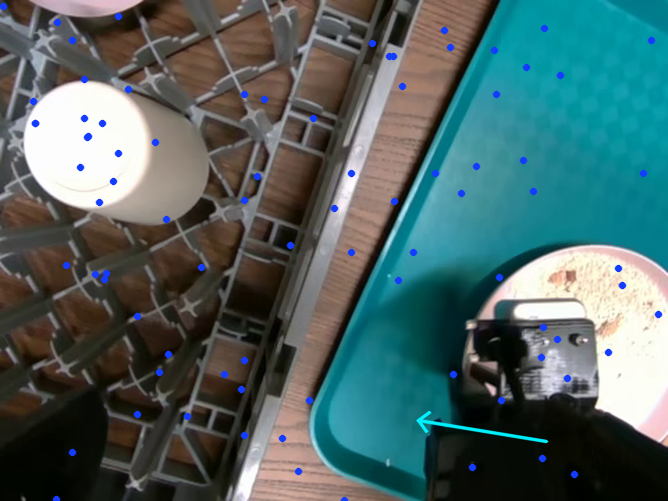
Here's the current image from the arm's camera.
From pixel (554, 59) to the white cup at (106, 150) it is 308 millimetres.
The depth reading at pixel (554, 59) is 330 millimetres.
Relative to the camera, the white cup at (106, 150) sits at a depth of 195 millimetres.
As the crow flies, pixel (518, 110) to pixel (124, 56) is 277 millimetres.
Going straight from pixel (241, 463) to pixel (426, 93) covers 269 millimetres.
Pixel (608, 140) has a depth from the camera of 342 millimetres.
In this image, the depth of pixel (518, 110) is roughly 332 millimetres.
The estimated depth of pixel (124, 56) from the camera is 295 millimetres.
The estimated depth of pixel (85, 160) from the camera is 194 millimetres.
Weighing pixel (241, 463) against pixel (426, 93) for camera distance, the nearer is pixel (241, 463).
